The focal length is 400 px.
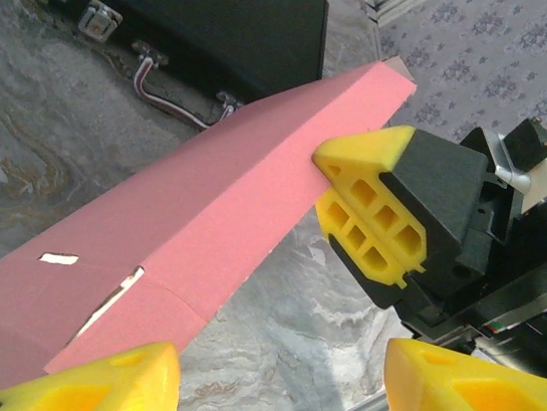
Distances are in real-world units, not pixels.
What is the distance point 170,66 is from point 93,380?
0.366m

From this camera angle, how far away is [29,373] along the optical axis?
9.7 centimetres

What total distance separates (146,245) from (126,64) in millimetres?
317

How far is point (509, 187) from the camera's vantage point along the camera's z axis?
0.165 meters

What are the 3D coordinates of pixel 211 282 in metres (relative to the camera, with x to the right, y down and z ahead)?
(-0.019, 0.024, 0.122)

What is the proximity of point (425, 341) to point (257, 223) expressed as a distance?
0.279 feet

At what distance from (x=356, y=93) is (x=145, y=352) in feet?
0.538

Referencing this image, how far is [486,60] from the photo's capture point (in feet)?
2.228

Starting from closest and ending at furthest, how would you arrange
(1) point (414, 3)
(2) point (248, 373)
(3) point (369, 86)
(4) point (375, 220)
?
(4) point (375, 220)
(3) point (369, 86)
(2) point (248, 373)
(1) point (414, 3)

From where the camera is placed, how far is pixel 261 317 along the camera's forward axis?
43.6cm

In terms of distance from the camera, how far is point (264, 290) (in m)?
0.446

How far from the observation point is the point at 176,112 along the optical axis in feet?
1.321

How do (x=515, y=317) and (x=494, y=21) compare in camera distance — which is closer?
(x=515, y=317)

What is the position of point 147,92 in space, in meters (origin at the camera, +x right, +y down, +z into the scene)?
(-0.122, -0.109, 0.382)

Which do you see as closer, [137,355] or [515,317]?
[137,355]

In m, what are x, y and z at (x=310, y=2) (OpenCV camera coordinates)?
(0.047, -0.256, 0.500)

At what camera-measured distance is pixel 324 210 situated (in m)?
0.169

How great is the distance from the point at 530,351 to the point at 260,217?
108 millimetres

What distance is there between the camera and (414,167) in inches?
5.60

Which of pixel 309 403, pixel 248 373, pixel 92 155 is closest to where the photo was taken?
pixel 92 155

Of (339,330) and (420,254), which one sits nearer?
(420,254)

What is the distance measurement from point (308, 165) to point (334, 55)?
20.72 inches

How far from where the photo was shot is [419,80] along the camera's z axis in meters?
0.770
